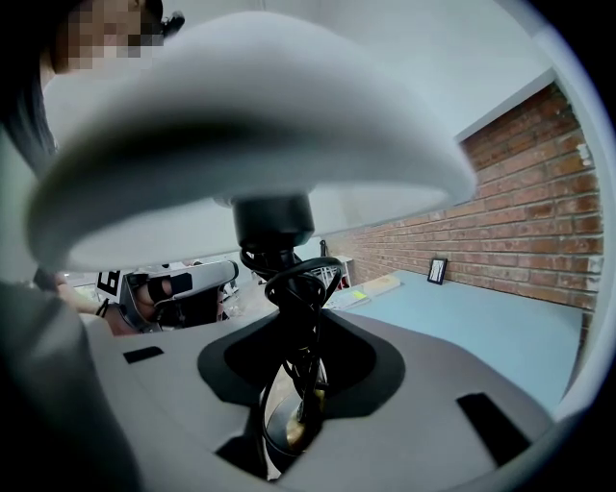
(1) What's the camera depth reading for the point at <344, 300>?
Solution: Maybe 0.88 m.
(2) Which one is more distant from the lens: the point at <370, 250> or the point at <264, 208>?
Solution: It would be the point at <370, 250>.
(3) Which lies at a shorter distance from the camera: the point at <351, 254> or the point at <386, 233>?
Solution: The point at <386, 233> is closest.
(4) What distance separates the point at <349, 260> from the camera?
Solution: The camera is 2.35 m from the point at <349, 260>.
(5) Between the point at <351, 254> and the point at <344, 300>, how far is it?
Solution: About 1.58 m, straight-line.
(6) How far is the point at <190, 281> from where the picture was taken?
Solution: I'd estimate 0.13 m.
